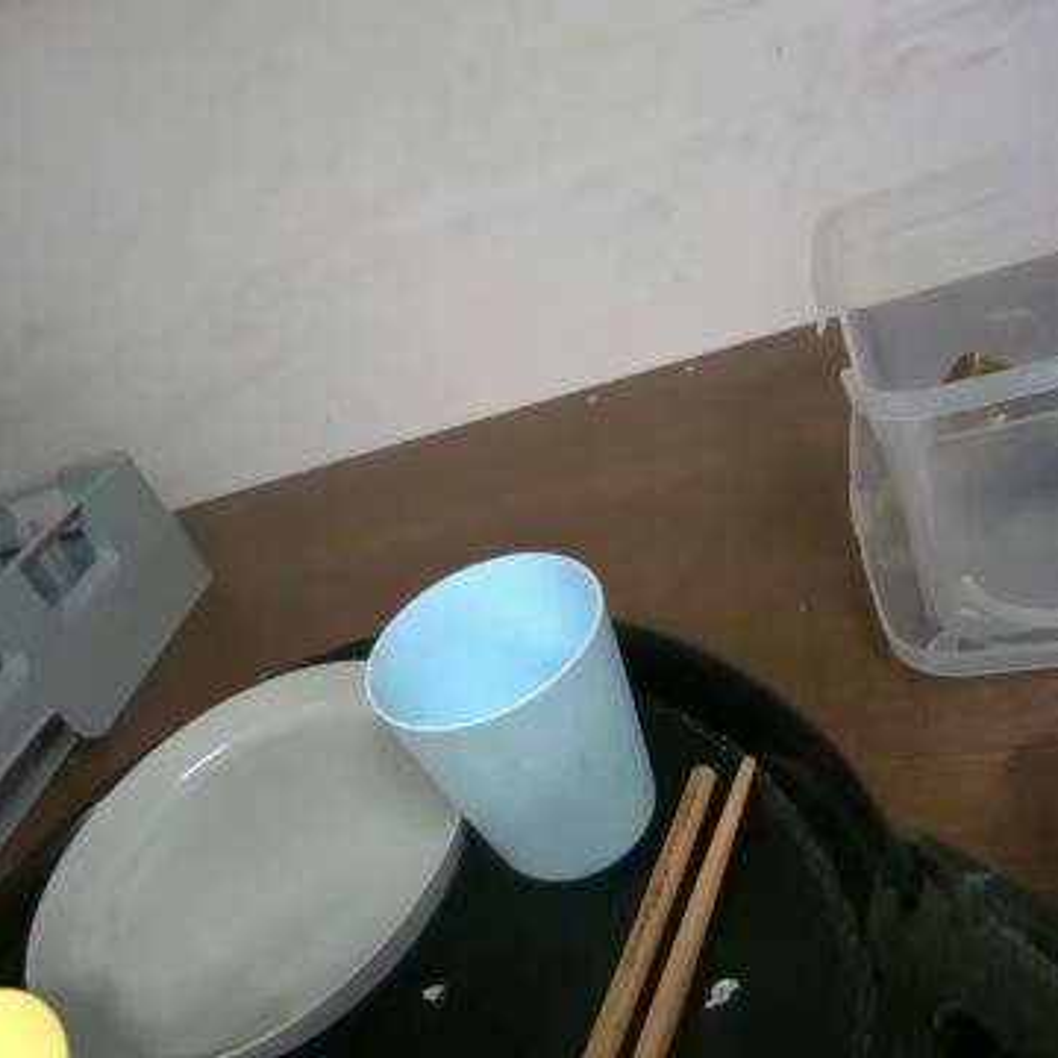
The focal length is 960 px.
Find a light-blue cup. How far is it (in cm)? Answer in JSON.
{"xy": [515, 627], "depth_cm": 31.9}
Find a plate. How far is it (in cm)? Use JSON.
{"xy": [254, 871], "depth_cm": 37.3}
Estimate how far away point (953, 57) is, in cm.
47.8
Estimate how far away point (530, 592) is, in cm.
31.1
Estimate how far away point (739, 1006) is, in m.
0.246
